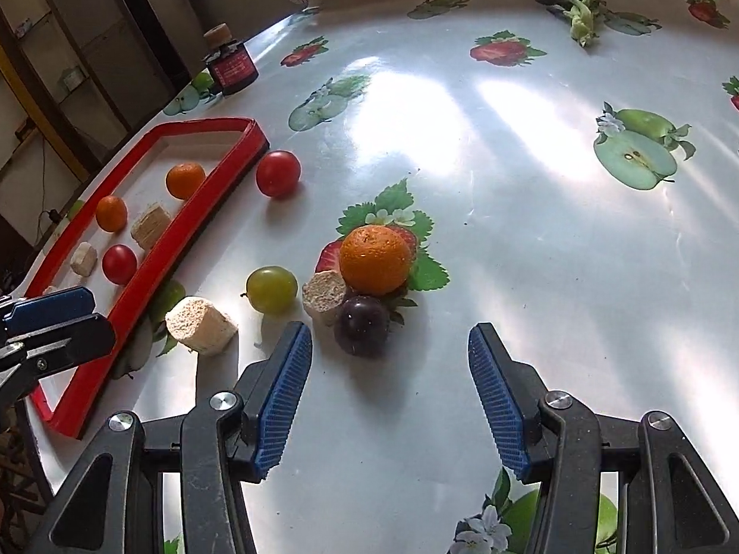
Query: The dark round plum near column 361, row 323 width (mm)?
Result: around 24 millimeters
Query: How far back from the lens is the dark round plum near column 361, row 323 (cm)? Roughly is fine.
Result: around 15 centimeters
